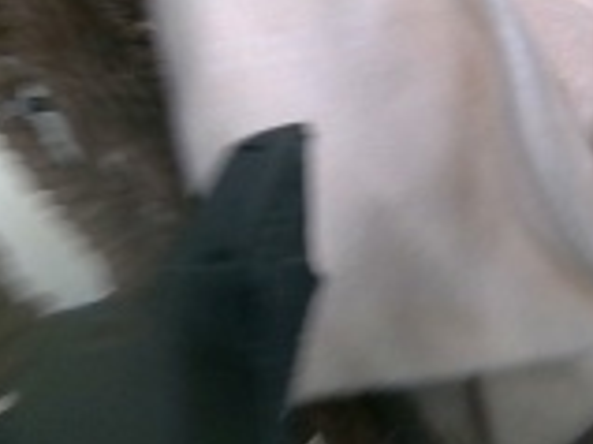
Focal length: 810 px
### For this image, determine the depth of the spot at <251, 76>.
It's about 14.5 cm away.

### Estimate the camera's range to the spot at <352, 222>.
Roughly 14.6 cm.

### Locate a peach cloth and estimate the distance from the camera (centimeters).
<516, 65>, 12.6 cm

